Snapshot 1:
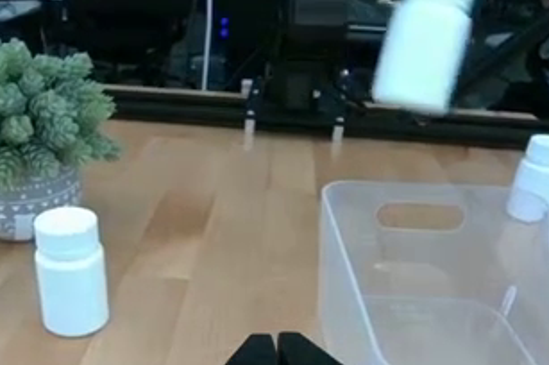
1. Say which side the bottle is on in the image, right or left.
left
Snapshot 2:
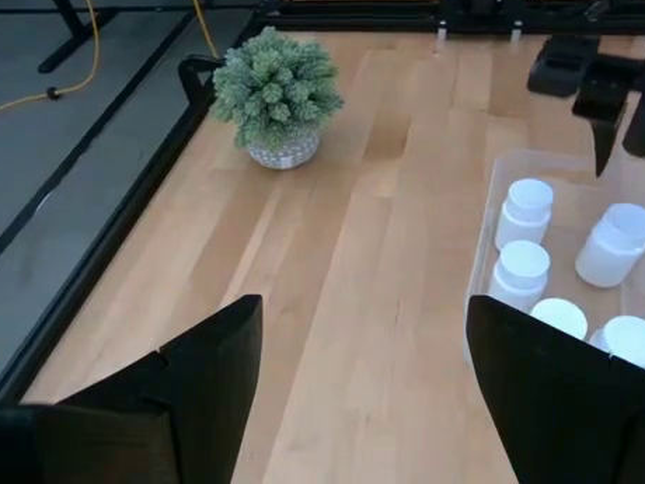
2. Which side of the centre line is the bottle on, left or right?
right
